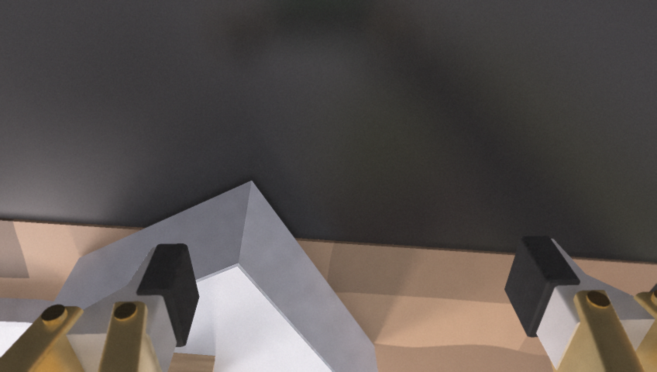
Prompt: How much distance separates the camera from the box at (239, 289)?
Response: Roughly 17.5cm

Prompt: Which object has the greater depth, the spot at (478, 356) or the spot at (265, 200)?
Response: The spot at (478, 356)

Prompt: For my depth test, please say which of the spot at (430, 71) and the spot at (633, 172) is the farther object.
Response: The spot at (633, 172)

